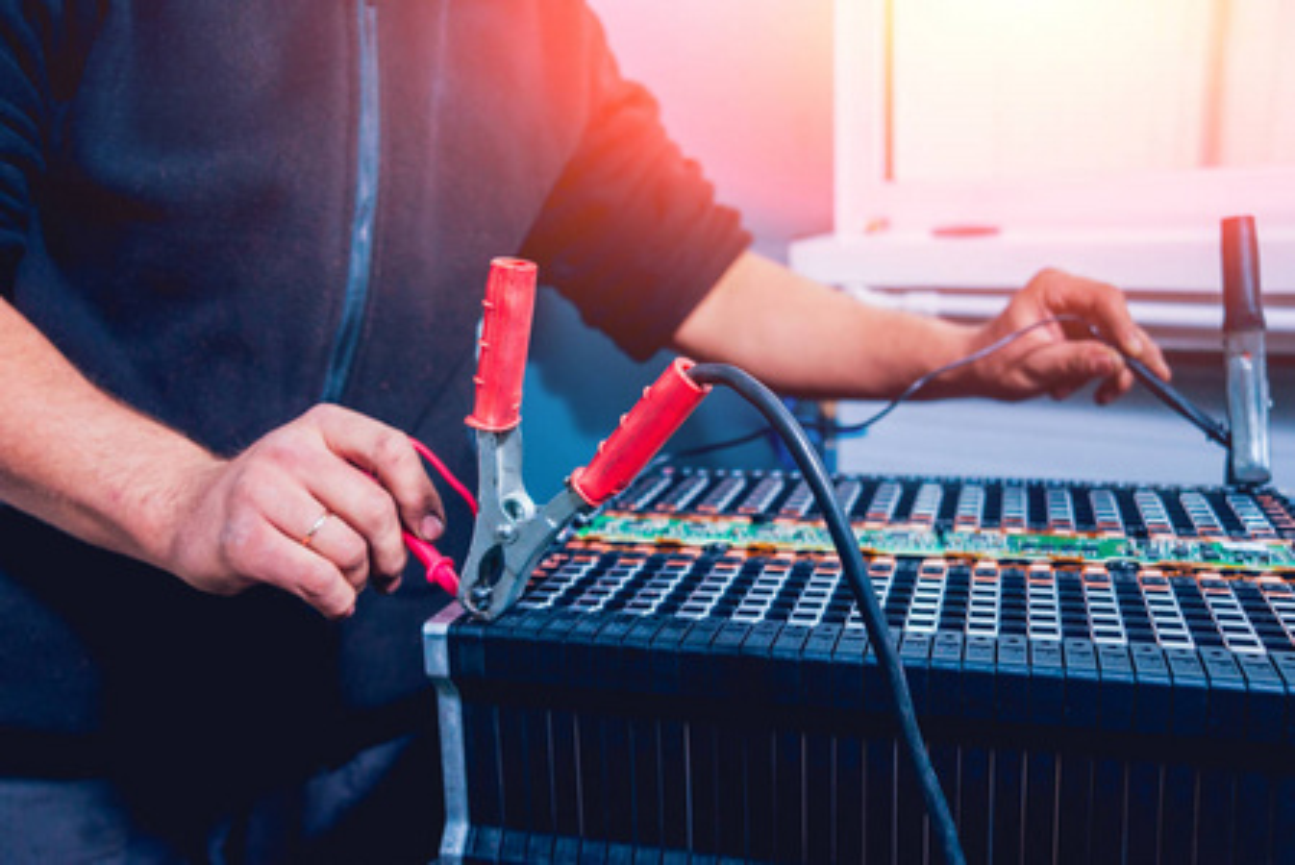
As far as I can tell, the jumper cable clamp near (503, 448) is 719 millimeters from the camera.
Relative to the camera, the surface at (85, 704) sits at a depth of 1000 millimeters.
The vector from the red plastic clamp handle near (503, 344) to the jumper cable clamp near (503, 448) has a length of 54 millimeters.
The distance between the lens and the red plastic clamp handle near (503, 344) is 690 millimeters.
In camera coordinates, the surface at (157, 266) has a depth of 993 millimeters.
Measured from the camera, the surface at (134, 272) is 990 millimeters away.
Measured from the camera, the surface at (356, 301) is 1064 millimeters away.
